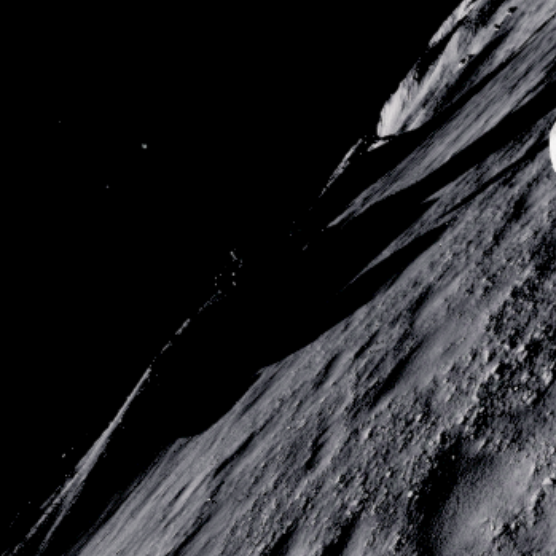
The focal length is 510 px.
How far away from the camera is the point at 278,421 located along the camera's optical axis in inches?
346

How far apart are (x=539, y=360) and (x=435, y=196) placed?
1086cm

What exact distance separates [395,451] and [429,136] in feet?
132

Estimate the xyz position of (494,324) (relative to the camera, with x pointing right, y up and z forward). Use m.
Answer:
(2.24, -0.46, 5.01)

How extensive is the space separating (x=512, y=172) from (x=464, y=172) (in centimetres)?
435

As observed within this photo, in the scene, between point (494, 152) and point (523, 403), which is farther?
point (494, 152)

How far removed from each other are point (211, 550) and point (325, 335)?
5.22 meters

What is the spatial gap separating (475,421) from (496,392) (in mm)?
299

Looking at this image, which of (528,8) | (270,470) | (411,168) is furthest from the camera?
(528,8)

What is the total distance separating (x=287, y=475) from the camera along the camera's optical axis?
654 centimetres

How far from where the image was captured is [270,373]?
495 inches

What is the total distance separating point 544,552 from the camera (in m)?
2.60

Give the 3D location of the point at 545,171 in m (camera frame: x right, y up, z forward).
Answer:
(4.35, 1.74, 7.68)

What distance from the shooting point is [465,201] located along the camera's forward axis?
10478 mm

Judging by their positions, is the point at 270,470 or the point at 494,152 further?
the point at 494,152

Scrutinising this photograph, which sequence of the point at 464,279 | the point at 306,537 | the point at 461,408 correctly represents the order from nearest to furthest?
the point at 461,408, the point at 306,537, the point at 464,279

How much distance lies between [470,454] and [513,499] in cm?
69

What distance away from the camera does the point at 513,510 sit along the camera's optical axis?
2980 millimetres

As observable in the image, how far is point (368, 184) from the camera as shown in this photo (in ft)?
163

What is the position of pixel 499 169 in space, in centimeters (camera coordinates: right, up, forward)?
(483, 236, 1040)

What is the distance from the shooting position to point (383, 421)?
544 cm

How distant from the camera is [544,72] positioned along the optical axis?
58.2ft
